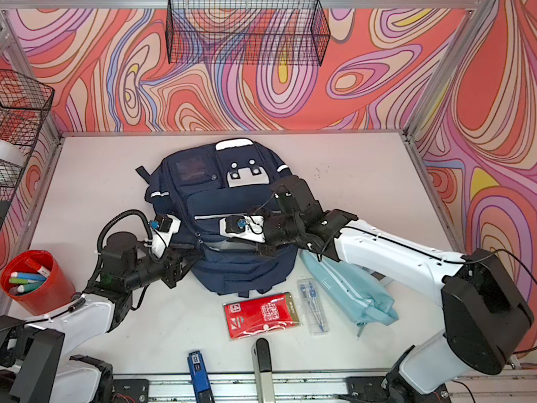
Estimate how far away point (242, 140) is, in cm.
111.6
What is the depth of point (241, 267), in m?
0.849
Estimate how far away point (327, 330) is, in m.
0.834
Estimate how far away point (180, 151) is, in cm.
110.3
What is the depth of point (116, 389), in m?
0.749
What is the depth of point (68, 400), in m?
0.561
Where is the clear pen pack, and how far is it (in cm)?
(309, 292), 88.5 cm
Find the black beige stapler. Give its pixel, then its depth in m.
(264, 361), 0.748 m
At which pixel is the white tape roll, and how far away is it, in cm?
(13, 152), 75.8 cm
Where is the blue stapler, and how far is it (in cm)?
(205, 398), 72.7 cm
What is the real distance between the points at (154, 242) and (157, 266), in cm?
5.0
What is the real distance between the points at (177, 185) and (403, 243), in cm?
58.1
